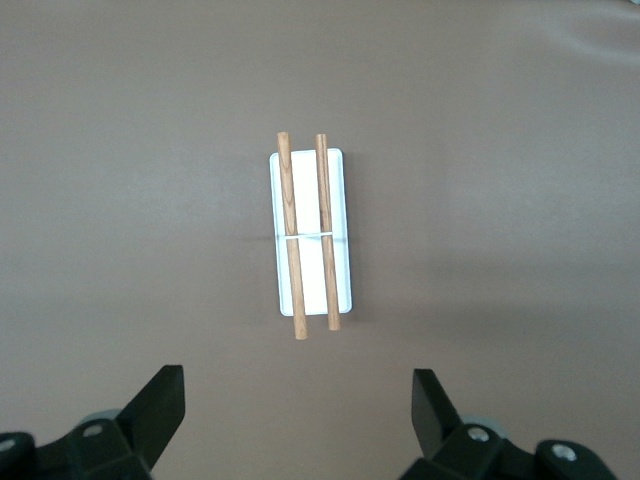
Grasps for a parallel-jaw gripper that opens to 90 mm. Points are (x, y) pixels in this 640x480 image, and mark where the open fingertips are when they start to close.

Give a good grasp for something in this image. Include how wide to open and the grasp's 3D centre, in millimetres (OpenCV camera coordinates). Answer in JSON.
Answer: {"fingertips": [[274, 226], [339, 223]], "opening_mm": 80, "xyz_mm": [-20, -23, 474]}

